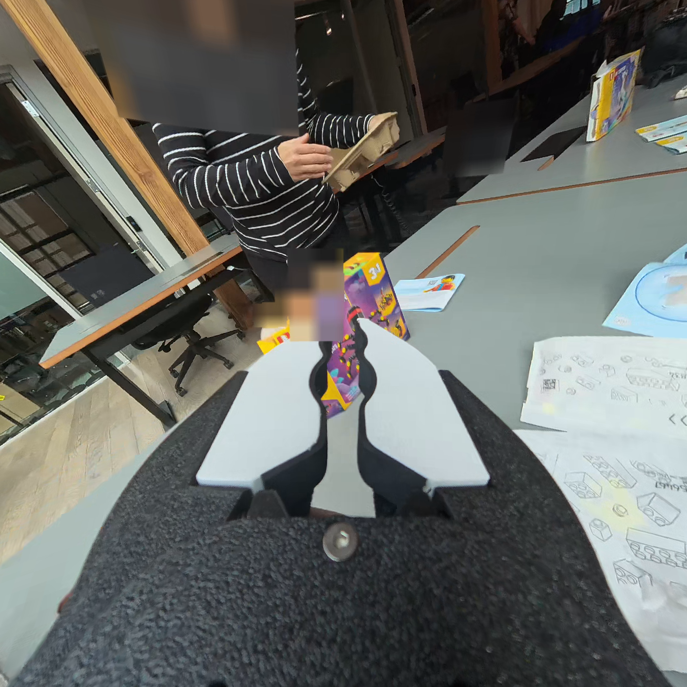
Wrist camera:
Relative to the camera, the point at (x=432, y=210) sits at a depth of 3.167 meters.
The depth of the point at (x=75, y=141) is 2.596 meters.
In this image, the depth of the point at (x=329, y=417) is roughly 0.377 meters.
The point at (x=529, y=56) and the point at (x=22, y=592) differ in depth, and the closer of them is the point at (x=22, y=592).
Looking at the point at (x=382, y=349) and the point at (x=19, y=618), the camera sits closer to the point at (x=382, y=349).
